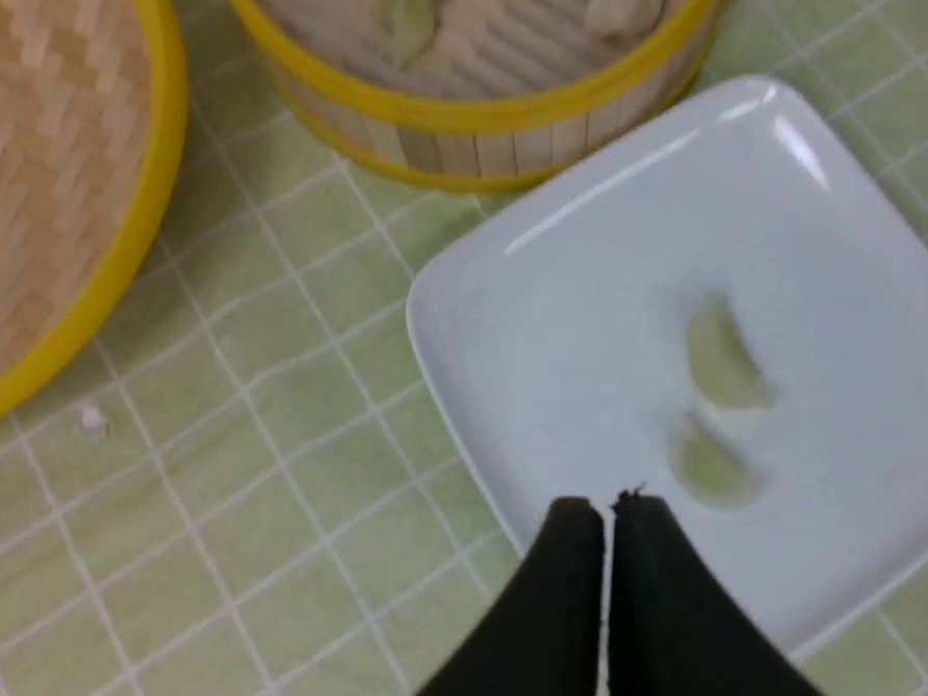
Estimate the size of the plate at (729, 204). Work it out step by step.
Actual size ≈ 24.5 cm
Opposite edges: (551, 180), (878, 596)
Size in pixels = √((878 - 551)² + (596 - 180)²) = 529 px
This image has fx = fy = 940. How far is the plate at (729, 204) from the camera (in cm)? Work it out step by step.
Distance from the camera = focal length · actual size / size in pixels = 940 · 24.5 / 529 = 43.5 cm
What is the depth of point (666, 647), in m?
0.081
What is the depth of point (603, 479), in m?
0.435
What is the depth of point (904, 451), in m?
0.443
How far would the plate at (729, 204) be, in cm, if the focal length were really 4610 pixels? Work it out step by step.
Distance from the camera = focal length · actual size / size in pixels = 4610 · 24.5 / 529 = 213.5 cm
